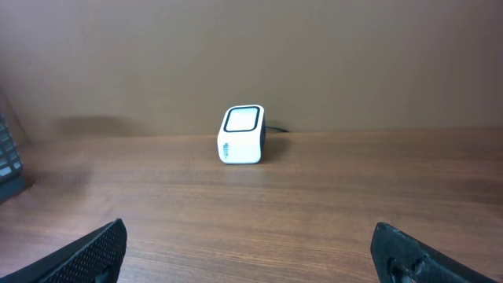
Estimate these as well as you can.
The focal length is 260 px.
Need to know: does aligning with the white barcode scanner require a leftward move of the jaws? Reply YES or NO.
YES
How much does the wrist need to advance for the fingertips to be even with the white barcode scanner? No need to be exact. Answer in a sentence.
Ignoring sideways offset, the white barcode scanner is ahead of the fingertips along the gripper's axis by 0.40 m.
